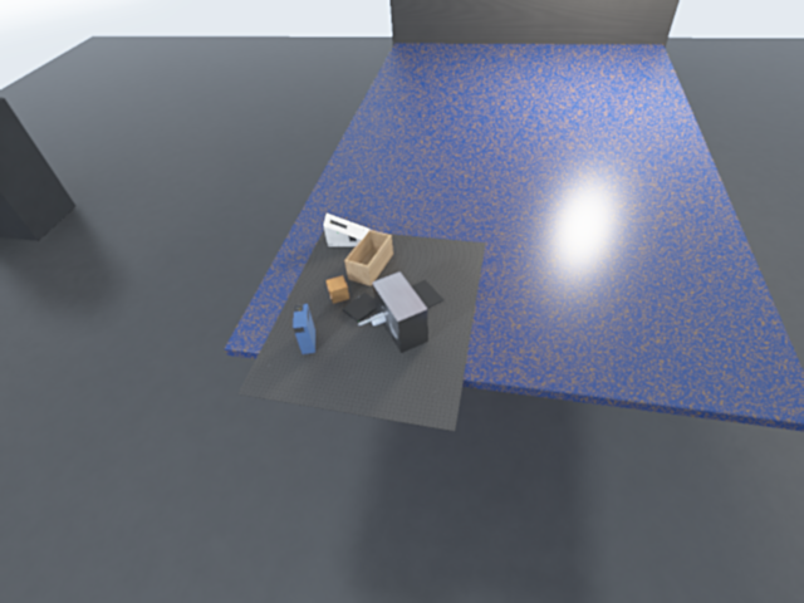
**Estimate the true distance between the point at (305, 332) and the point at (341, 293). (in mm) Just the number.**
167

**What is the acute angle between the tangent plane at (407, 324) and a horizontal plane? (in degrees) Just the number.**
89

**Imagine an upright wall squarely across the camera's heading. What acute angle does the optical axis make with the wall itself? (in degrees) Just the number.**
43

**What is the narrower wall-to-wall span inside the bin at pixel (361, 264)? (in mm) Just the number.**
56

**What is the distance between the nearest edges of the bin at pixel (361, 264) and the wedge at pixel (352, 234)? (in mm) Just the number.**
11

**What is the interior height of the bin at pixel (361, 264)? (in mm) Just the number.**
59

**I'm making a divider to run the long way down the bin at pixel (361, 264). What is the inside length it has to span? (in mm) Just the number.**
118

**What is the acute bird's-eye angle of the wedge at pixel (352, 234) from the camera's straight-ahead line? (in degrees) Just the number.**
83

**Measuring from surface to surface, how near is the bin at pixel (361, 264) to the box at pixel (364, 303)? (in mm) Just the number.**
31

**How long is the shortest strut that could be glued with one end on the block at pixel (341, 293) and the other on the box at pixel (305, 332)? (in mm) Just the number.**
87

